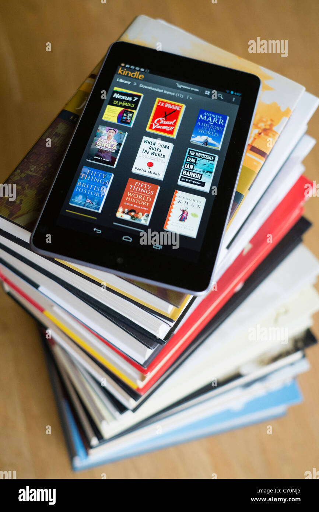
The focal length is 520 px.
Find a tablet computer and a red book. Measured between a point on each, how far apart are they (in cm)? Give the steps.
Tablet computer: pixel (152, 169), depth ≈ 36.2 cm
Red book: pixel (231, 279), depth ≈ 44.0 cm
Gap in the image plane ≈ 10.3 cm
Depth gap = 44.0 − 36.2 = 7.8 cm
Straight-line distance = √(gap in the image plane² + depth gap²) = √(10.3² + 7.8²) = 12.9 cm
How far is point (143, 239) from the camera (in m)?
0.346
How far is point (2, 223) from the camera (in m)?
0.362
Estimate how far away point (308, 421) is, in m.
0.587
